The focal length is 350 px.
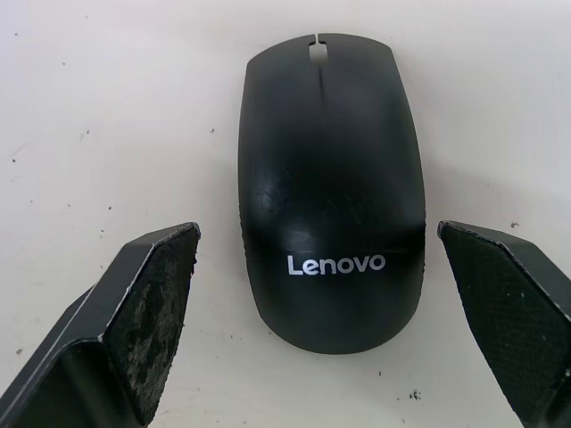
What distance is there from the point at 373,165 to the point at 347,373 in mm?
61

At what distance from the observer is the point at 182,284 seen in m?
0.088

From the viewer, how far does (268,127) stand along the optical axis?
0.107 m

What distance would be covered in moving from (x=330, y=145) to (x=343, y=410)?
76mm

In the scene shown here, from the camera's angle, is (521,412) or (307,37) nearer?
(521,412)

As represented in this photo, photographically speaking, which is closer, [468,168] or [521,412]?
[521,412]

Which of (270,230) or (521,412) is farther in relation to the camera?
(270,230)

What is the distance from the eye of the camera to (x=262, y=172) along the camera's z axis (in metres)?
0.102

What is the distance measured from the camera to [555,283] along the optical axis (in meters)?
0.062

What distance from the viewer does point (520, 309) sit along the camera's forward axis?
0.215 ft

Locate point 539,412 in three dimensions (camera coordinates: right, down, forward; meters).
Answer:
(0.046, 0.036, 0.062)

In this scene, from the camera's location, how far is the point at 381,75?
11.4cm

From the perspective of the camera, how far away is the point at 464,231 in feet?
0.290

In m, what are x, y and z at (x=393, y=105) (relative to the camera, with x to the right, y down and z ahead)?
(0.034, -0.034, 0.109)

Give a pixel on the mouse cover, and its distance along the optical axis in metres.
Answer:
(329, 178), 0.096 metres

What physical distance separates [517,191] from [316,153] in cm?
6.7

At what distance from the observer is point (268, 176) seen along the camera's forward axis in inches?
3.95

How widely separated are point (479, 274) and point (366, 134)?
0.048 metres
